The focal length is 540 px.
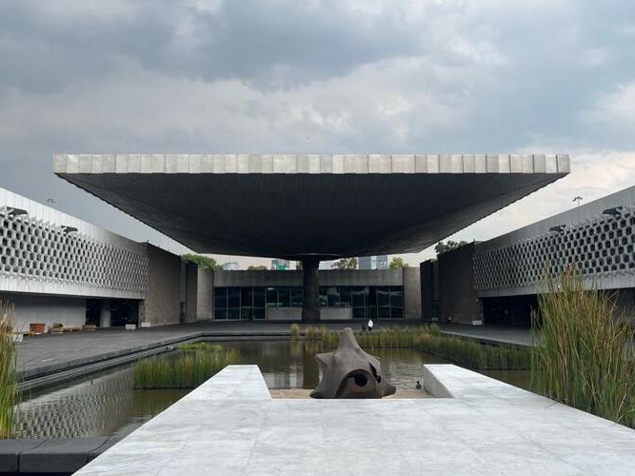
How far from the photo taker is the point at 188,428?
433cm

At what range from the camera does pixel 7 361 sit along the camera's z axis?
4.57m

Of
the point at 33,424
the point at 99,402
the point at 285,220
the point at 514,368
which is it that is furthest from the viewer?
the point at 285,220

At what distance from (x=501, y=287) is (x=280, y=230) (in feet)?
39.6

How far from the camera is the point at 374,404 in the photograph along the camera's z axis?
547 centimetres

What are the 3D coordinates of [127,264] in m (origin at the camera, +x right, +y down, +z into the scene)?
(-10.16, 1.40, 28.63)

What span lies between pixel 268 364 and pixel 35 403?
588 centimetres

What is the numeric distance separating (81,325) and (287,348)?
16.3 meters

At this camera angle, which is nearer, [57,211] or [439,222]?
[57,211]

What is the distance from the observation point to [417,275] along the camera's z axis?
45.2 meters

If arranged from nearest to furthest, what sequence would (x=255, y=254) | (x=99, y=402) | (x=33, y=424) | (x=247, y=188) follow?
1. (x=33, y=424)
2. (x=99, y=402)
3. (x=247, y=188)
4. (x=255, y=254)

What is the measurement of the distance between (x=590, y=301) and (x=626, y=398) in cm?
92

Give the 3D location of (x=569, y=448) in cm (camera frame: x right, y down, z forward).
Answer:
(172, 144, 367)

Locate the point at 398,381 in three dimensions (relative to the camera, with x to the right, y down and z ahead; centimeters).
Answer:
(152, 270, 1011)

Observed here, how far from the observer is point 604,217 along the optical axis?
64.6ft

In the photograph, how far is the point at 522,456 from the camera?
11.4 feet

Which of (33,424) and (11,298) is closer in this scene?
(33,424)

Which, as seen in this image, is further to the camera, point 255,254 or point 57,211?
point 255,254

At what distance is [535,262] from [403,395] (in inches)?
732

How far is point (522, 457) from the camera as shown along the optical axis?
136 inches

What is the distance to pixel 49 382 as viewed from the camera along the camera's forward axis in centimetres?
956

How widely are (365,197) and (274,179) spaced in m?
4.27

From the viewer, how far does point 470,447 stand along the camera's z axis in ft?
12.1
